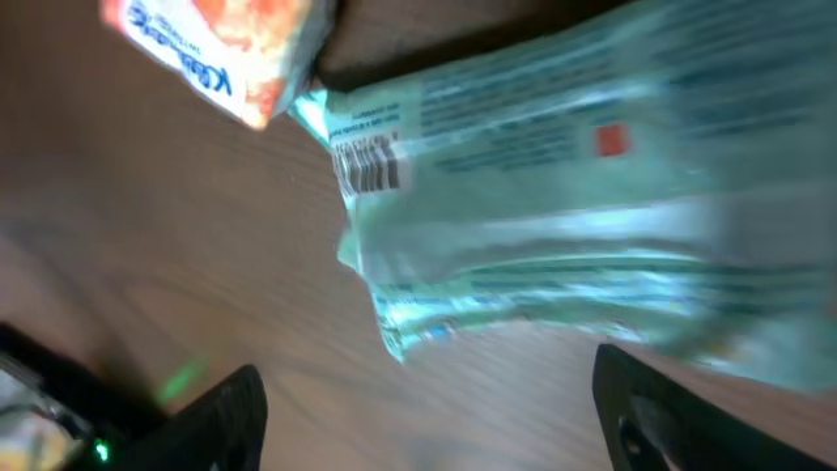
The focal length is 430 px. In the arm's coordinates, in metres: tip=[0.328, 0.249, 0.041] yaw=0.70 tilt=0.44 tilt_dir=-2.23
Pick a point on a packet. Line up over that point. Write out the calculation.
Packet: at (239, 45)
Spot straight below the gripper: (436, 350)
Gap right in the picture ~ -0.049 m
Gap up in the picture ~ 0.067 m
Picture right, in the arm's axes = (cos(yaw), sin(yaw)) = (cos(0.70), sin(0.70)) = (0.765, 0.644)
Picture up, in the arm's axes = (-sin(yaw), cos(yaw)) = (-0.644, 0.765)
Move = gap right * picture right + gap up * picture up = -0.049 * (0.765, 0.644) + 0.067 * (-0.644, 0.765) = (-0.081, 0.020) m
Goal = tip + move = (0.328, 0.249) + (-0.081, 0.020) = (0.247, 0.269) m
Distance to move = sqrt((-0.081)**2 + 0.020**2) = 0.083 m
Lined up already (within 0.02 m)? 0.083 >= 0.02, so no
